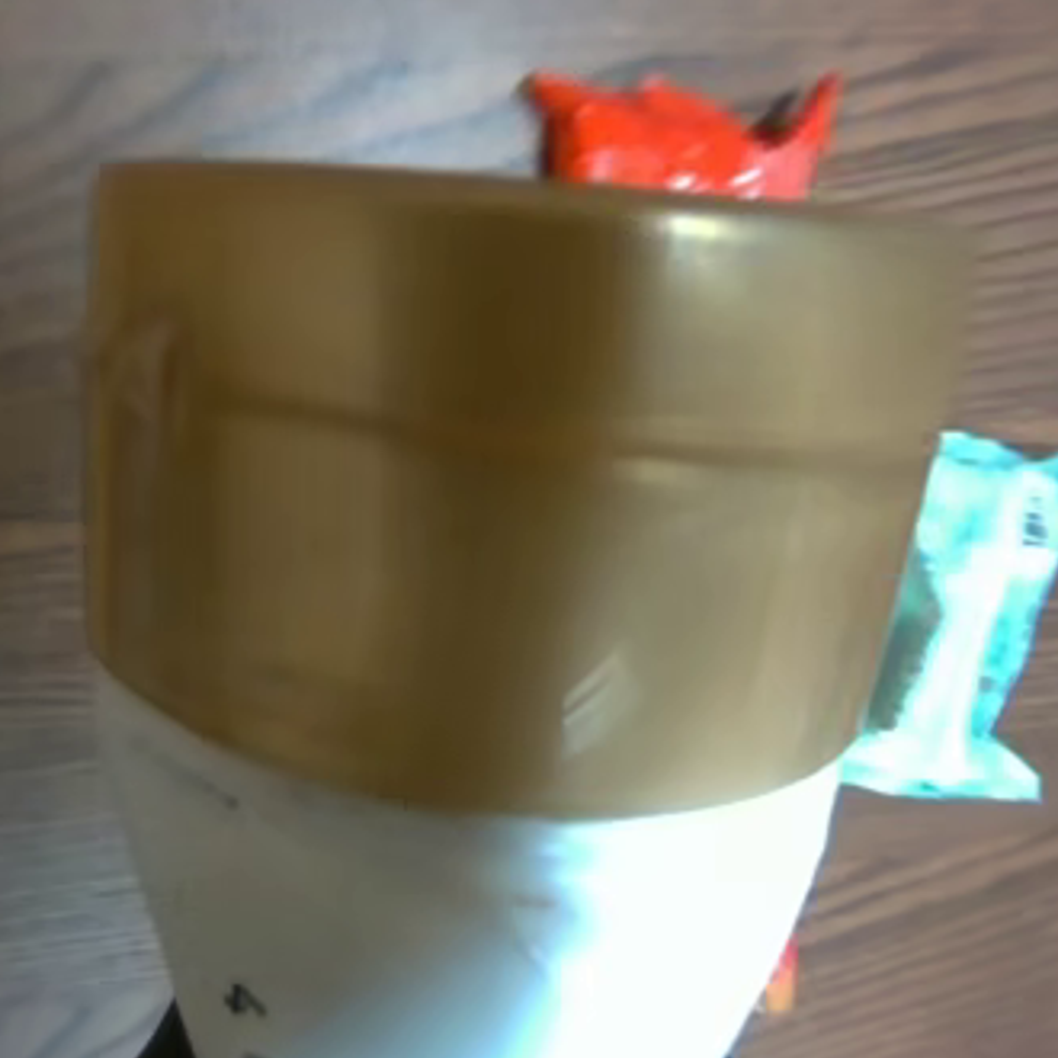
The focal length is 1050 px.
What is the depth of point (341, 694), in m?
0.068
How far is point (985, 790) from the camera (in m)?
0.348
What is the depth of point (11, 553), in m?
0.307
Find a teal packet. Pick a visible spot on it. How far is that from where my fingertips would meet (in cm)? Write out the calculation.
Where the fingertips would meet: at (404, 908), depth ≈ 9.5 cm
Teal packet: at (1001, 508), depth ≈ 33.7 cm
Forward = object depth - fingertip depth = 33.7 - 9.5 = 24.2 cm
Right of the fingertips ≈ 19.2 cm
Down from the fingertips ≈ -4.4 cm
Straight-line distance = sqrt(forward^2 + right^2 + down^2) = sqrt(24.2^2 + 19.2^2 + (-4.4)^2) = 31.2 cm
